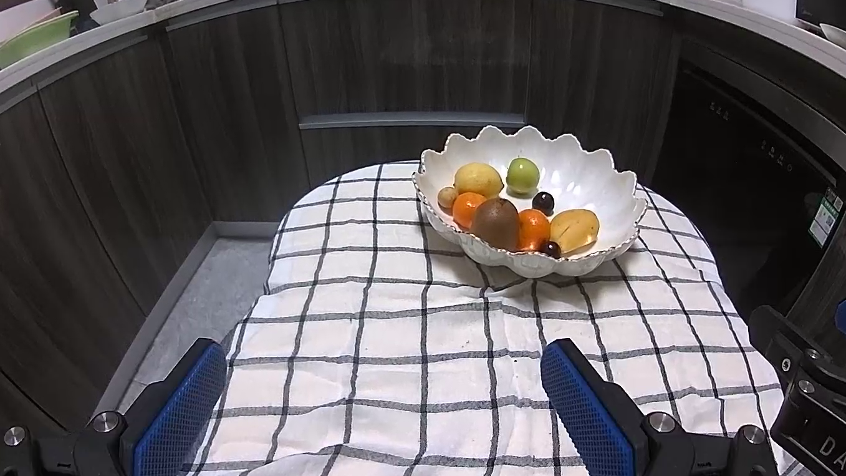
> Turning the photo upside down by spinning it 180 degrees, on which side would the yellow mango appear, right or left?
left
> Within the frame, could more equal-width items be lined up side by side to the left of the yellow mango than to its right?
yes
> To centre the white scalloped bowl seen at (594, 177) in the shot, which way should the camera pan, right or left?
right
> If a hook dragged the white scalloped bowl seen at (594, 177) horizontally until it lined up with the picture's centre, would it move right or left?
left
